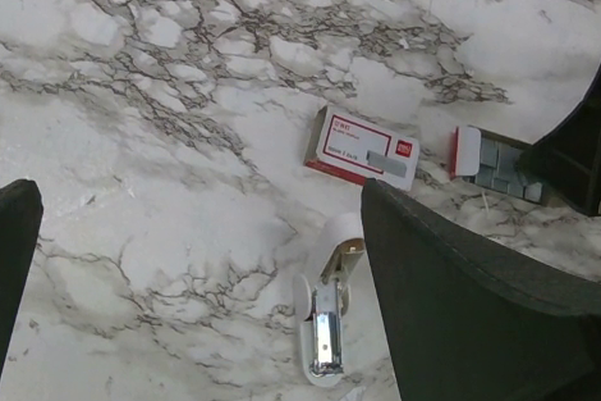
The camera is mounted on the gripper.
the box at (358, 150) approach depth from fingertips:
13.1 centimeters
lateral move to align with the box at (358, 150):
9.3 centimeters right
